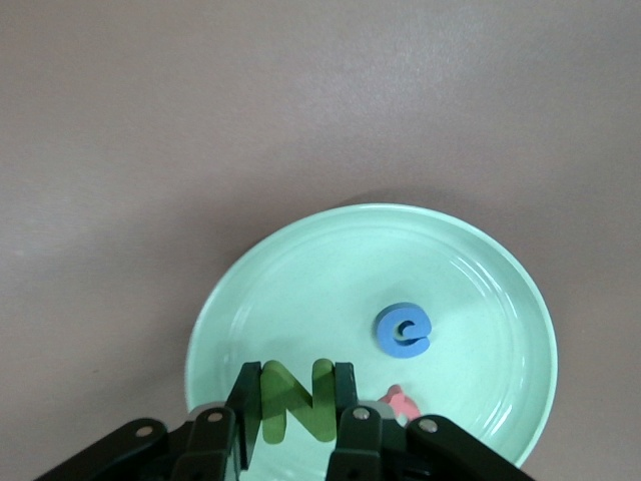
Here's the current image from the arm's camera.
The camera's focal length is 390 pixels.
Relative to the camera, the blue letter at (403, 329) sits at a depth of 216 mm.
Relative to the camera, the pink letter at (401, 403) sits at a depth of 226 mm.
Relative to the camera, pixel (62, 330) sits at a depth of 224 mm.
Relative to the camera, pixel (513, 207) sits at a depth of 213 mm.
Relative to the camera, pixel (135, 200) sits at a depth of 209 mm.
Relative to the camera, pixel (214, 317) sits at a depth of 201 mm.
